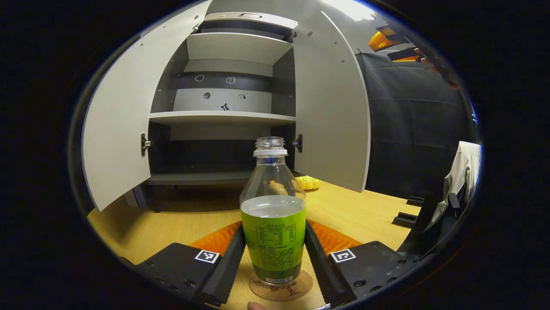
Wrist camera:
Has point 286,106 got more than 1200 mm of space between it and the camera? Nope.
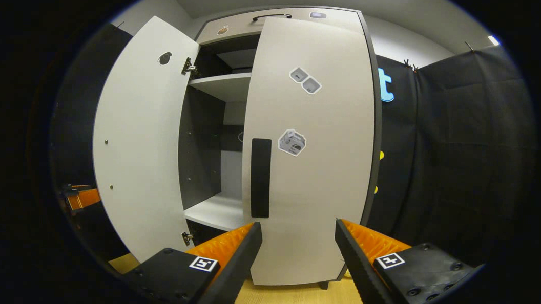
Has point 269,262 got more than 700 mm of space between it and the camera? Nope.
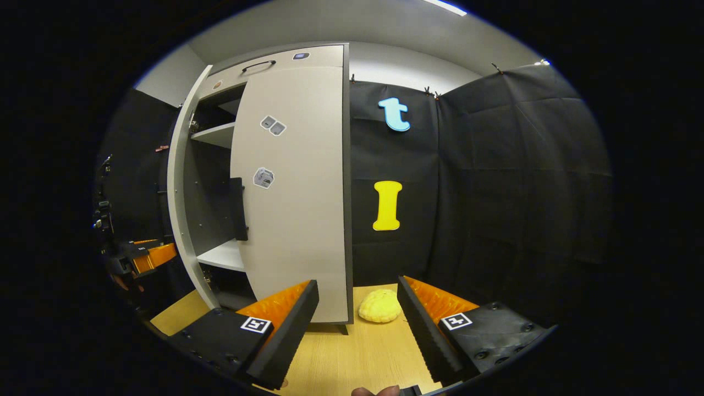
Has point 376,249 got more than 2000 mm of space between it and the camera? Nope.
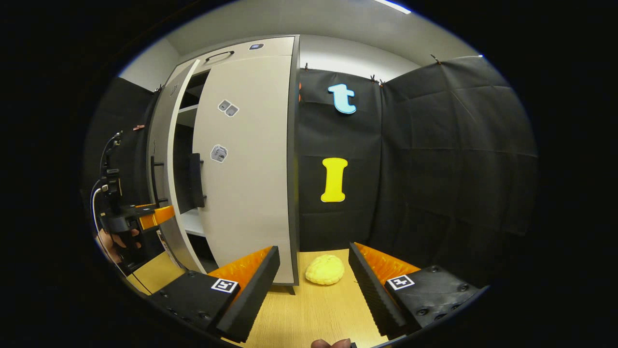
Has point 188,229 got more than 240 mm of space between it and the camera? Yep.
